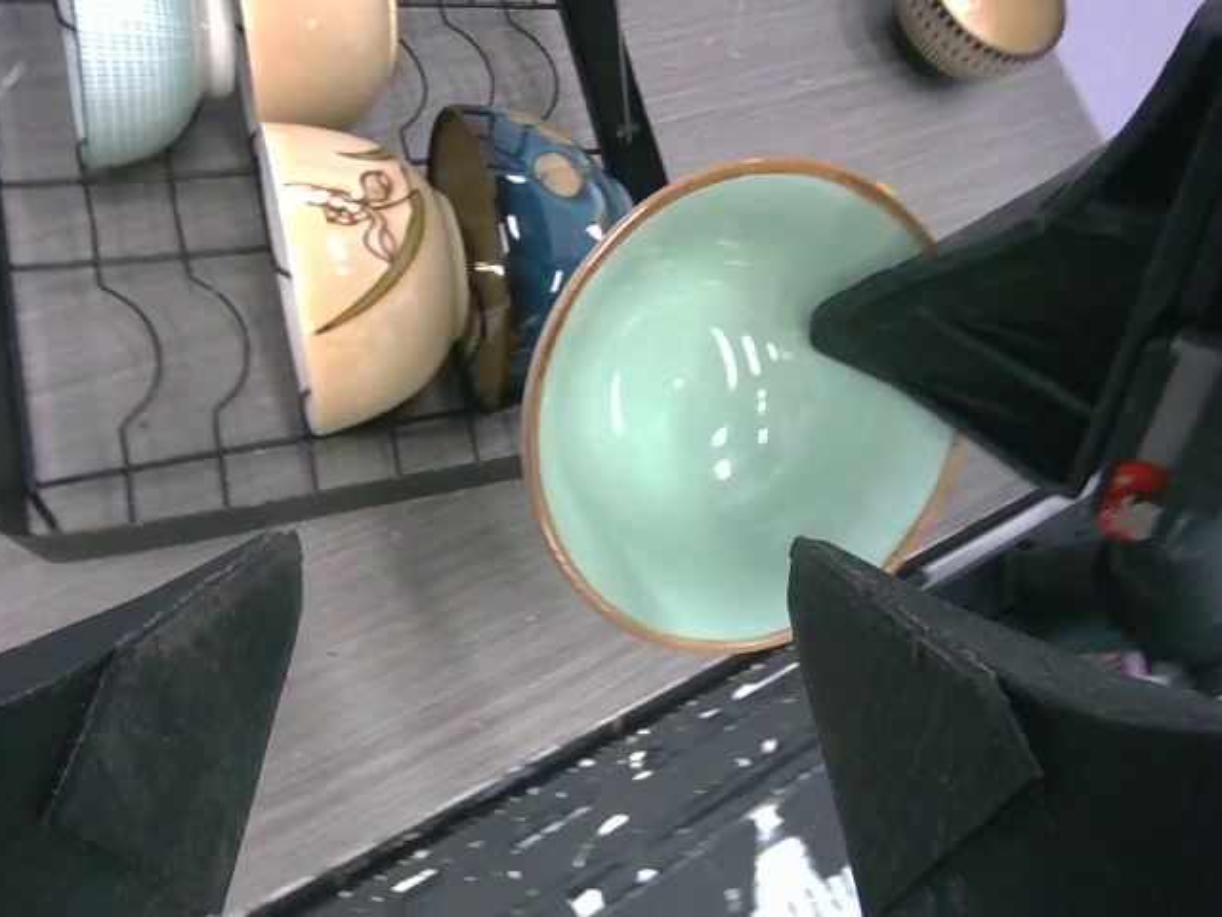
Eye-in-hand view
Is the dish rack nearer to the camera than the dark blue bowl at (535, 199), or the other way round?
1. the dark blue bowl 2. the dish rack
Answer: 1
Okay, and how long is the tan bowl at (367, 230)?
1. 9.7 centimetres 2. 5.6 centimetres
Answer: 1
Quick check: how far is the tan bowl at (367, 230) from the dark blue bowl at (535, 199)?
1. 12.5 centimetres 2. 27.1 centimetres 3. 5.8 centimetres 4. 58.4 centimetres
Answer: 3
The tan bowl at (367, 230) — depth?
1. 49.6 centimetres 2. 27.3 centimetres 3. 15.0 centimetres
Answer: 2
